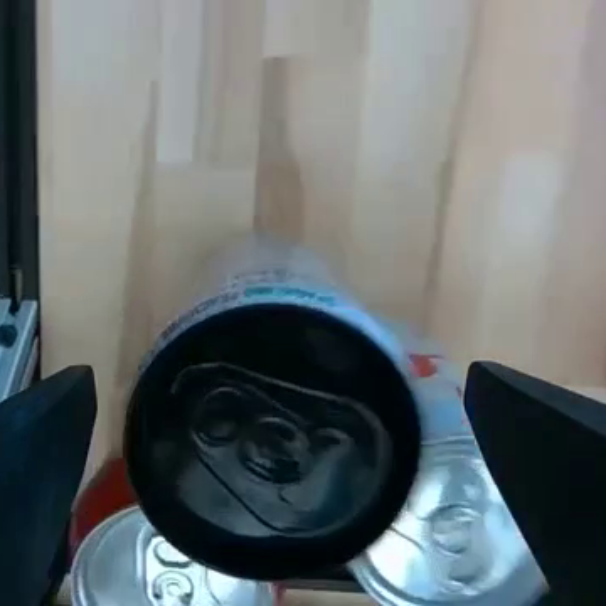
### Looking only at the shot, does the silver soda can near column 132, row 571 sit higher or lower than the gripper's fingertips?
Lower.

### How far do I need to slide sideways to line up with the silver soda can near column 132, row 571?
Left 39 mm.

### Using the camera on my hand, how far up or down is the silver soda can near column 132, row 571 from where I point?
Down 60 mm.

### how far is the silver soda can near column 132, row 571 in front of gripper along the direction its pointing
12 mm.

